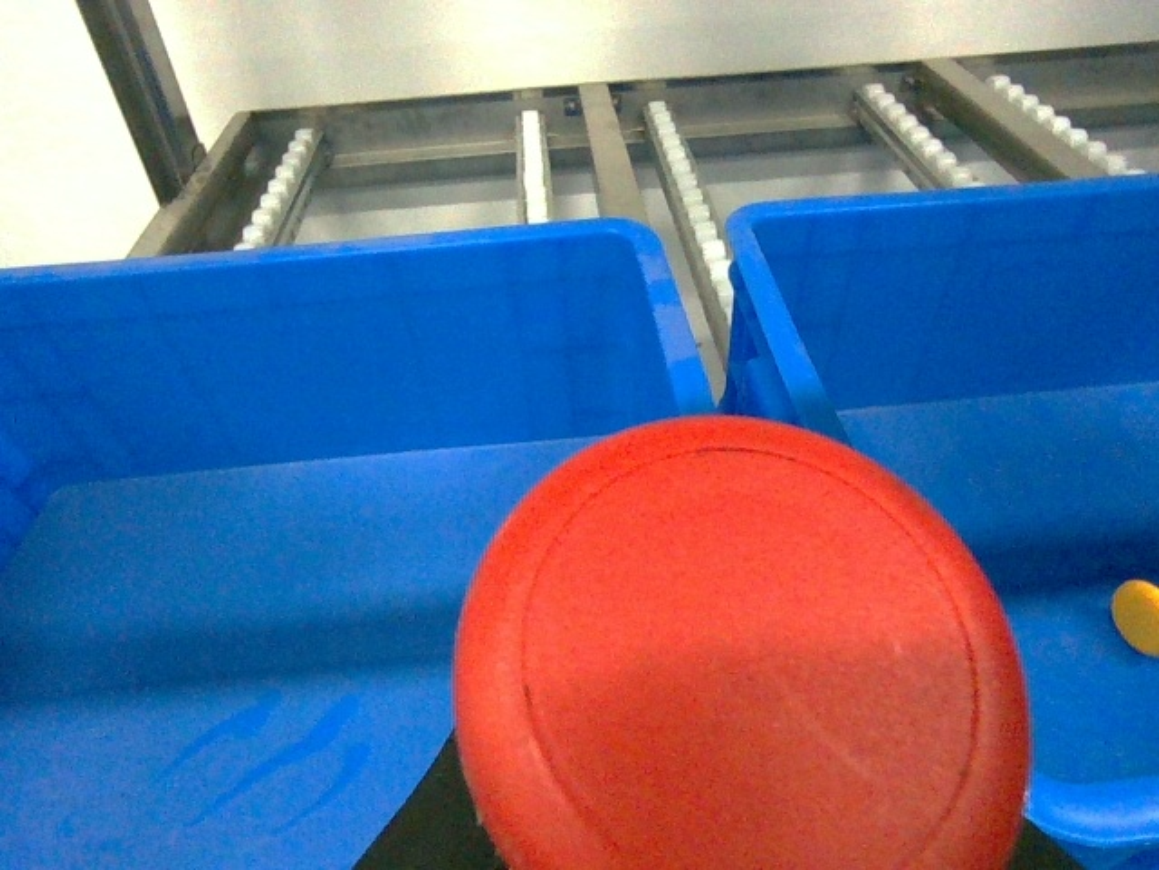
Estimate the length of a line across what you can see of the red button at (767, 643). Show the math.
Physical span ≈ 5.2 cm
Edge pixels: (457, 643), (1013, 643)
Span in the image = 1013 - 457 = 556 px
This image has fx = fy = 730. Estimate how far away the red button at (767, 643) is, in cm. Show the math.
Depth = focal length * physical span / span in the image = 730 * 5.2 / 556 = 6.8 cm
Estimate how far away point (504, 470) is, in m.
0.48
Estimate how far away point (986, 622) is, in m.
0.07
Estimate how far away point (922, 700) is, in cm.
6.4
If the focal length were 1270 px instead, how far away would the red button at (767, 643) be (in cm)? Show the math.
Depth = focal length * physical span / span in the image = 1270 * 5.2 / 556 = 11.9 cm
